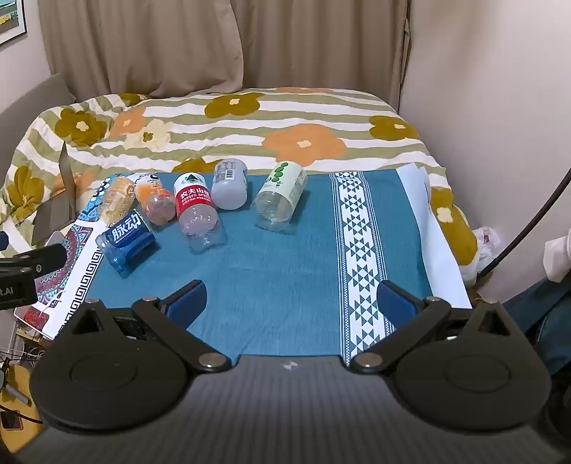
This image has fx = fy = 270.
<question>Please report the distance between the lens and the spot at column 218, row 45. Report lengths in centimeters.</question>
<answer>111.9 cm.</answer>
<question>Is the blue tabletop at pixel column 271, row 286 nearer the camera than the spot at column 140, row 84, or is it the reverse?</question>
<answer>The blue tabletop at pixel column 271, row 286.</answer>
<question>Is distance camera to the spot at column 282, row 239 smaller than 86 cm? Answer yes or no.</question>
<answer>Yes.</answer>
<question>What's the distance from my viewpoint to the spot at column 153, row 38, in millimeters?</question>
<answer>1075 mm.</answer>
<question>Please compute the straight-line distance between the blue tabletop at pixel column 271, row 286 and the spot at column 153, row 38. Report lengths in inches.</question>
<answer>59.6 in.</answer>
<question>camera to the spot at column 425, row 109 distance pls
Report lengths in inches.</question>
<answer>42.1 in.</answer>
